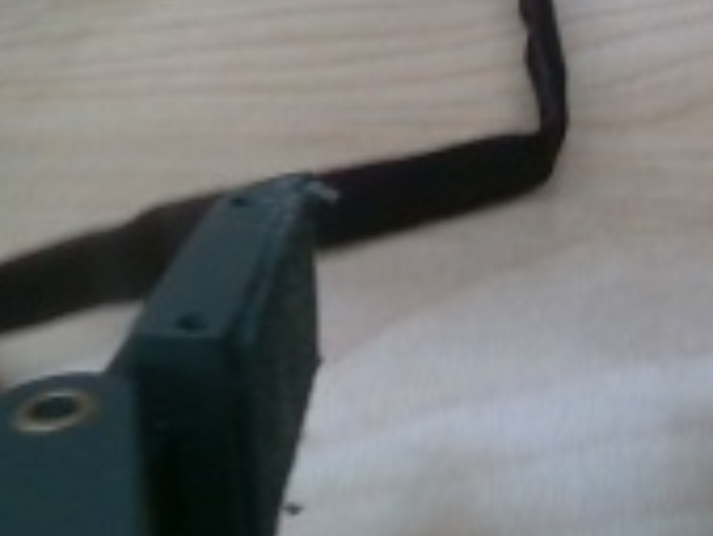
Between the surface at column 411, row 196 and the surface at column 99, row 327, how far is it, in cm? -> 5.9 centimeters
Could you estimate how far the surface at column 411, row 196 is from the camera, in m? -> 0.154 meters
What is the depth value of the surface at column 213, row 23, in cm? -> 19.0 centimeters
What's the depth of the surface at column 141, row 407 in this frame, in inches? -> 2.9 inches
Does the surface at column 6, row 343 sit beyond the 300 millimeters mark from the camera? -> nope
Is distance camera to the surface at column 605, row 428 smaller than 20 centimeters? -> yep
